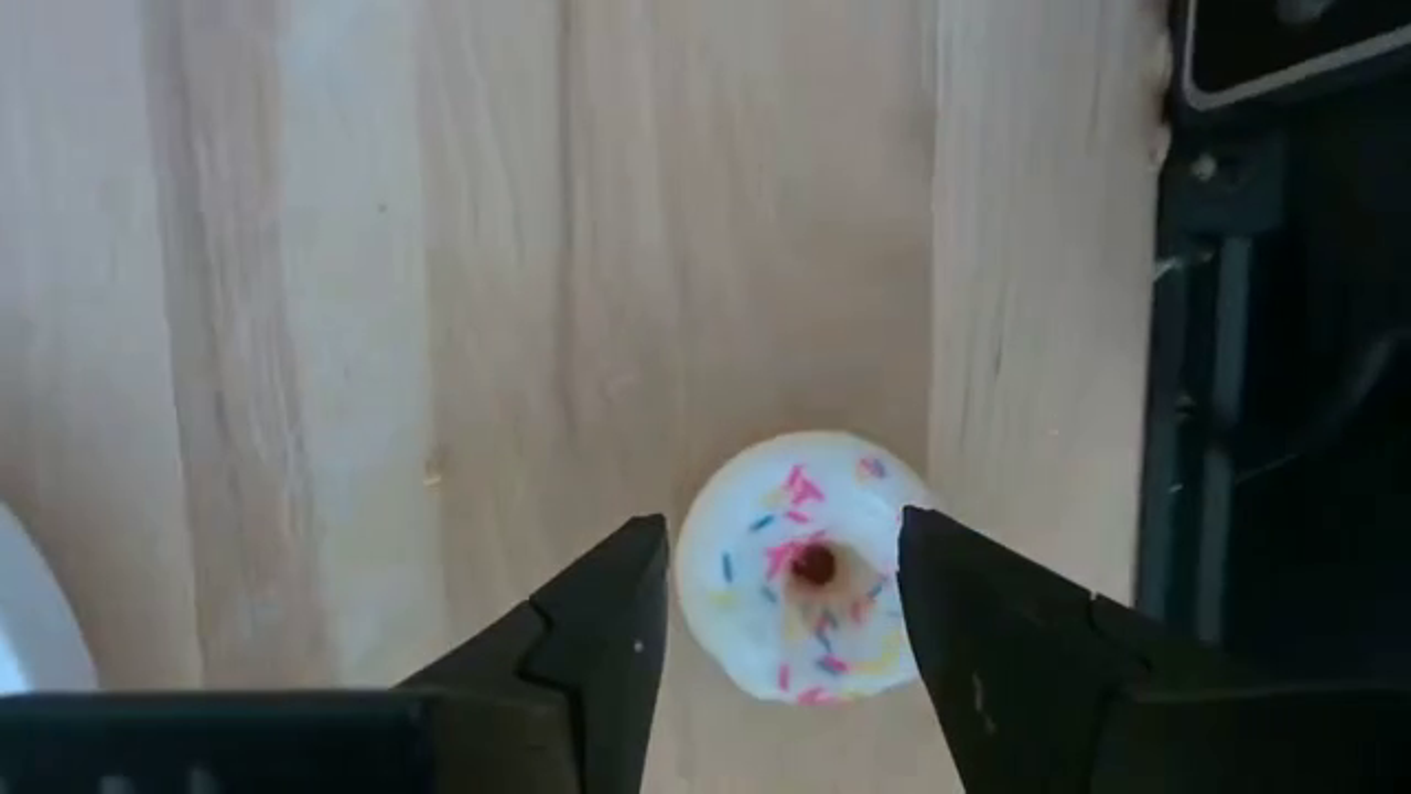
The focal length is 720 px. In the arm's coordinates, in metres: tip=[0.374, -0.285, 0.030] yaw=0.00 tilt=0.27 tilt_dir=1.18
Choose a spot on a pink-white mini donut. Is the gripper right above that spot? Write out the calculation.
Pink-white mini donut: at (799, 572)
Spot straight below the gripper: (759, 502)
Offset right in the image: about 0.007 m
Offset up in the image: about -0.013 m
Image right, in the arm's axes = (cos(yaw), sin(yaw)) = (cos(0.00), sin(0.00)) = (1.000, 0.000)
Image up, in the arm's axes = (-sin(yaw), cos(yaw)) = (0.000, 1.000)
Move = offset right * image right + offset up * image up = 0.007 * (1.000, 0.000) + (-0.013) * (0.000, 1.000) = (0.007, -0.013) m
Target = tip + move = (0.374, -0.285) + (0.007, -0.013) = (0.381, -0.298) m
Length of the move = sqrt(0.007^2 + (-0.013)^2) = 0.015 m
Lined up (within 0.02 m)? 0.015 < 0.02, so yes
